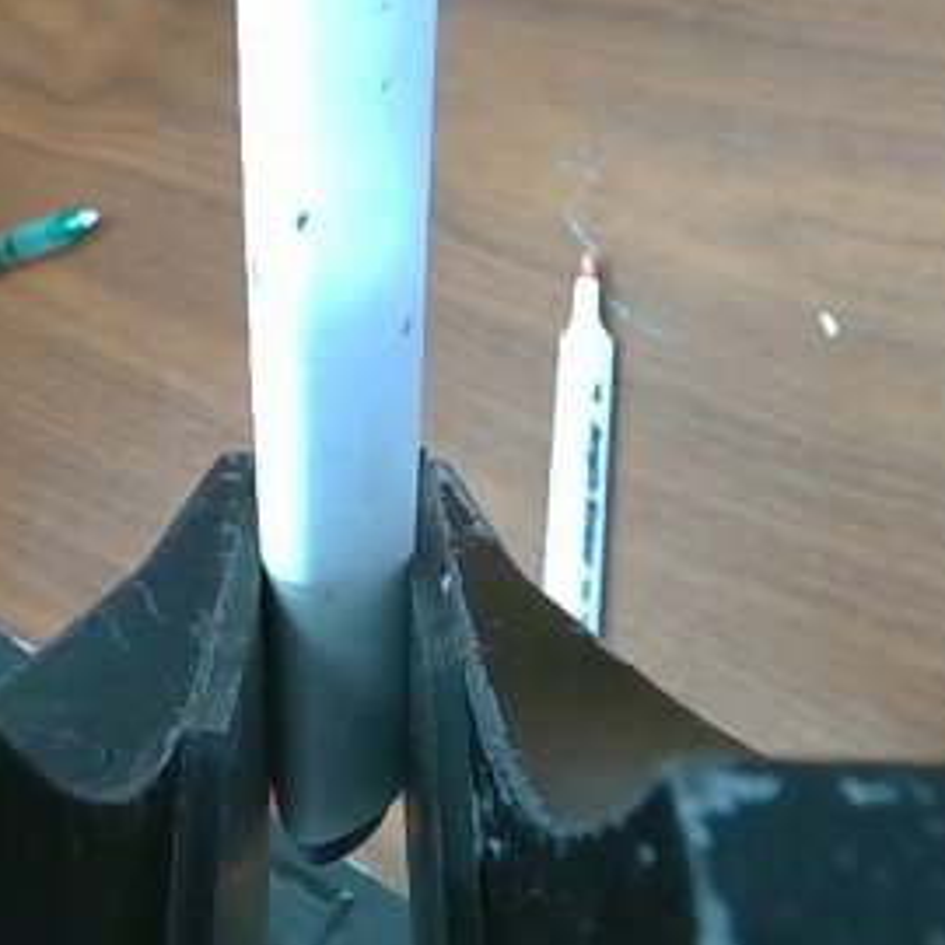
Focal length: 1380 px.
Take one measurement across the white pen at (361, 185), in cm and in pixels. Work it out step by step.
Physical size ≈ 1.2 cm
Edge pixels: (243, 185), (428, 185)
Size in the image = 428 − 243 = 185 px
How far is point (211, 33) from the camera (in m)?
0.40
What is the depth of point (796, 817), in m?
0.03
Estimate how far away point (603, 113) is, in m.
0.34
